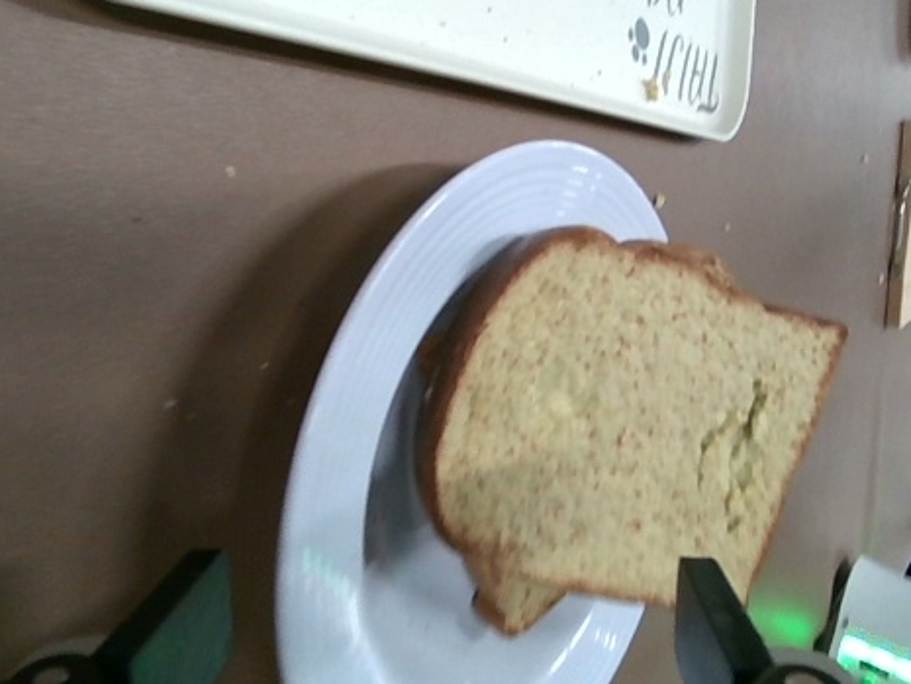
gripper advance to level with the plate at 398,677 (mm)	53
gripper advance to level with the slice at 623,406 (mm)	72
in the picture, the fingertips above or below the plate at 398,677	above
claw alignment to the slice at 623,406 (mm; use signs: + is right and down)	(48, -27)
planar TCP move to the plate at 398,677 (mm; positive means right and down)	(-20, 49)
